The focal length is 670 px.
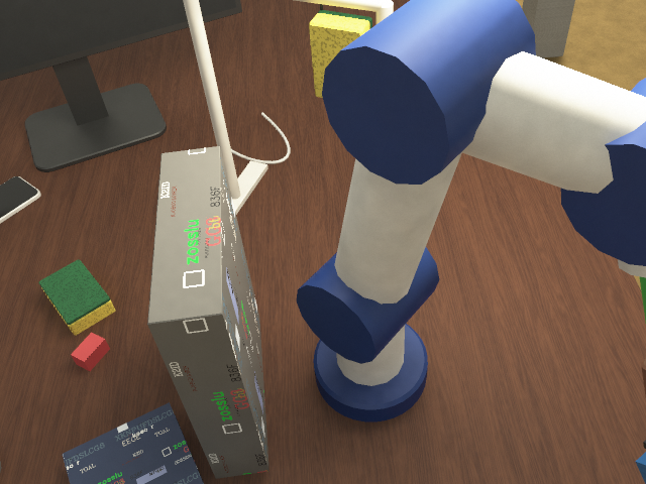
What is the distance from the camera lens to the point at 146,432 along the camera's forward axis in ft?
2.358

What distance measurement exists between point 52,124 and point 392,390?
77.4 cm

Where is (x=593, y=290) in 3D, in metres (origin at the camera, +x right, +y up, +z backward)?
(0.339, -0.062, -0.841)

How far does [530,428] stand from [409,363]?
0.477ft

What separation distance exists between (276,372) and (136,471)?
18.9 cm

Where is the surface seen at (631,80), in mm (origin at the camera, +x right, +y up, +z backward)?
(1113, 585, -2416)

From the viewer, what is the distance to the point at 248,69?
124.1cm

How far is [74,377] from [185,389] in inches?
11.64

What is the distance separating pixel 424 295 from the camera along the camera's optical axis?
0.658 meters

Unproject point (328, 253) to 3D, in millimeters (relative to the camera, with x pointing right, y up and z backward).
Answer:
(8, -16, -915)

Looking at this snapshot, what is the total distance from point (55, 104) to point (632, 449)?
106.0 centimetres

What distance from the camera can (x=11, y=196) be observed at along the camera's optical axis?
1030mm

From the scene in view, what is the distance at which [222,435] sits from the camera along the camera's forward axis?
0.641 meters

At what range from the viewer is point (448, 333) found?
2.666ft

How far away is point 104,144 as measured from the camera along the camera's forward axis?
1.099 metres

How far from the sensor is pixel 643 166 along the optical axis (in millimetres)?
413

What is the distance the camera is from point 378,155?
0.444 meters
